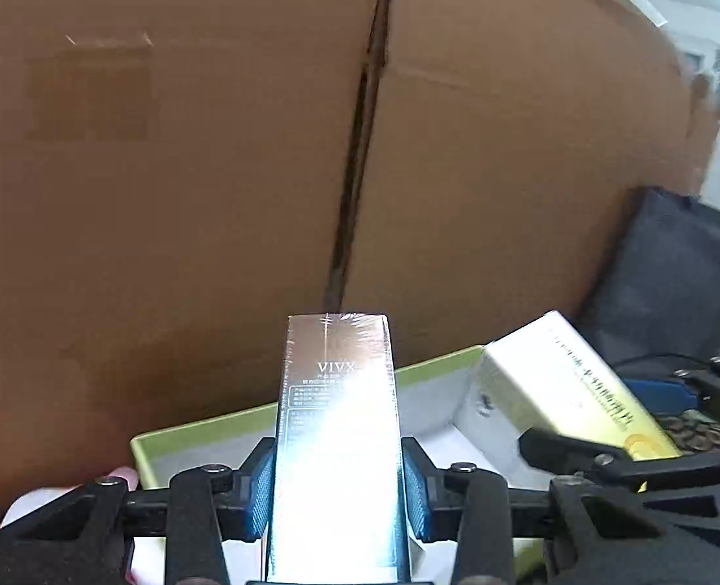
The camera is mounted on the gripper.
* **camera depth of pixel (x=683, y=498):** 11.6 cm
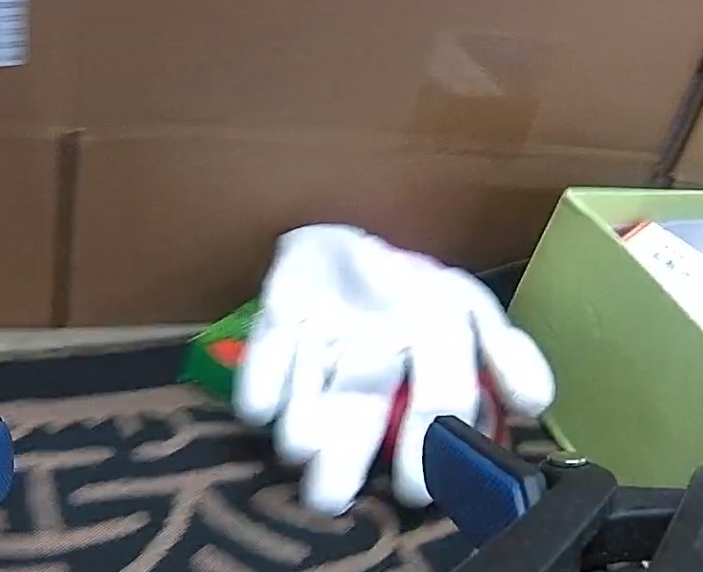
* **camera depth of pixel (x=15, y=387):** 24.1 cm
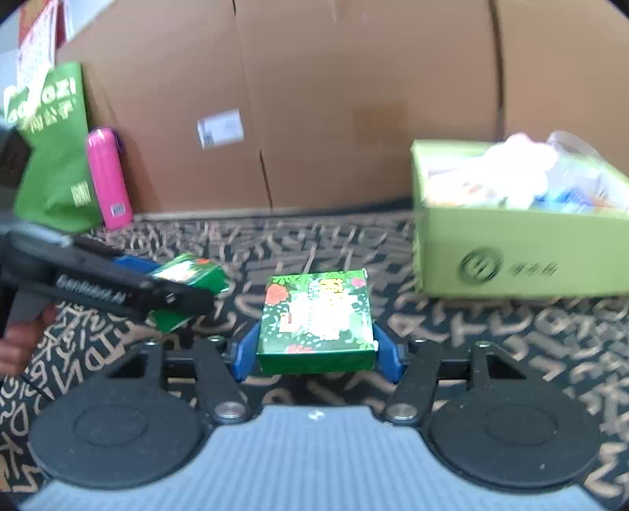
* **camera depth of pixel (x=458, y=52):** 29.2 cm
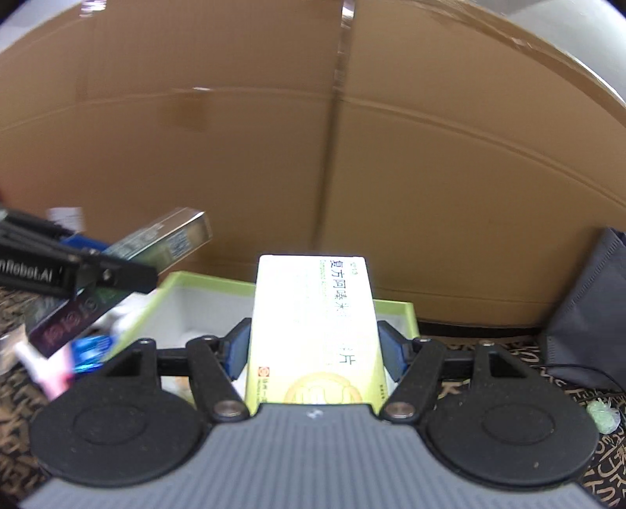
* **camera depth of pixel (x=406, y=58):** 24.4 cm
